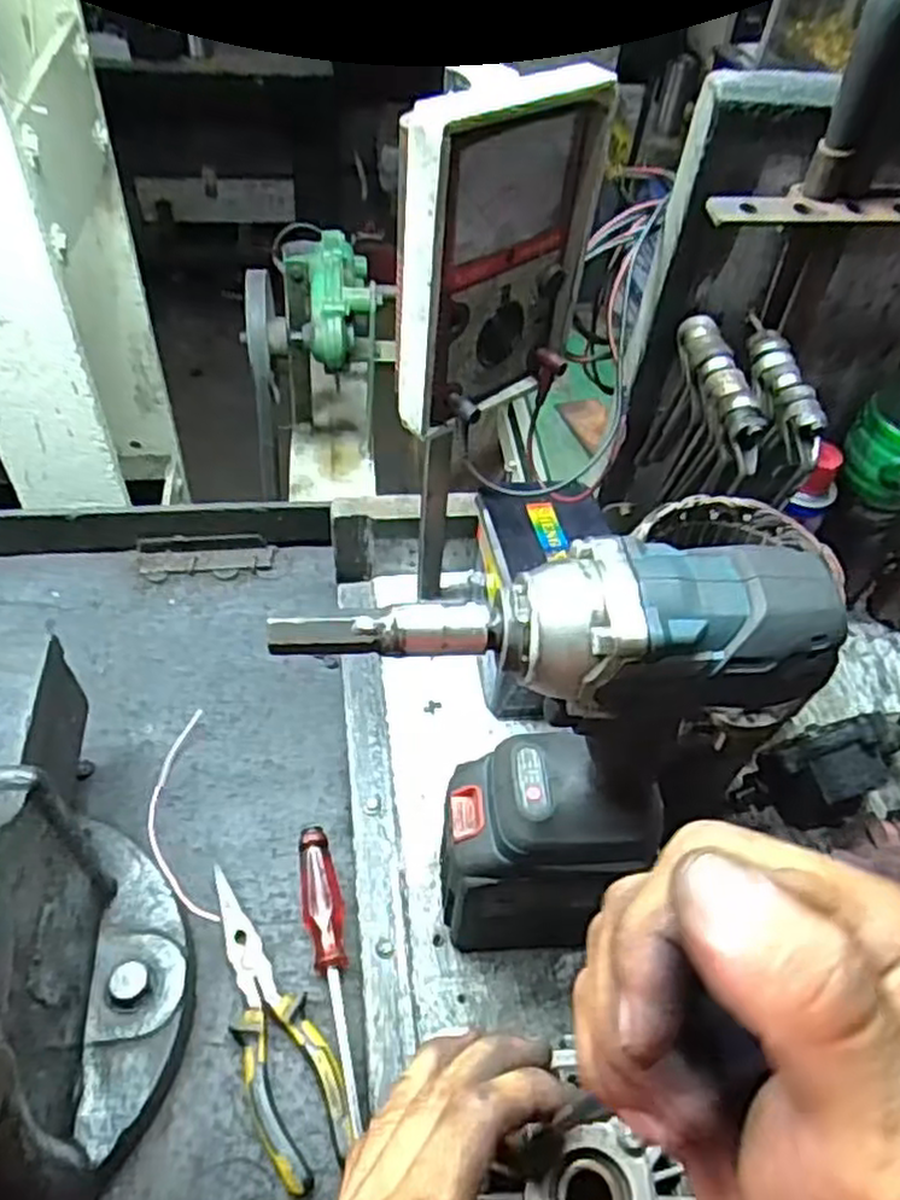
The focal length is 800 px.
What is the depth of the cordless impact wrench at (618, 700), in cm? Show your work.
Edges: (269, 637), (845, 637)
Physical size across the line of sight ≈ 27.8 cm
Size in the image = 845 − 269 = 576 px
Distance from the camera = focal length × physical size ÷ size in the image = 800 × 27.8 ÷ 576 = 38.6 cm
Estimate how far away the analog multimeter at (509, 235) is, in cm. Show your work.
Edges: (450, 70), (438, 426)
Physical size across the line of sight ≈ 19.6 cm
Size in the image = √((450 − 438)² + (426 − 70)²) = 356 px
Distance from the camera = focal length × physical size ÷ size in the image = 800 × 19.6 ÷ 356 = 44.0 cm
